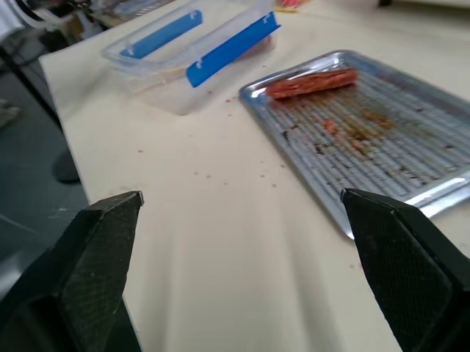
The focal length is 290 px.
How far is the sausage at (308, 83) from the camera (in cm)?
28.1
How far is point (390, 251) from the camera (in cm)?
7.3
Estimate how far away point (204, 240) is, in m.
0.205
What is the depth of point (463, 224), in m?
0.173
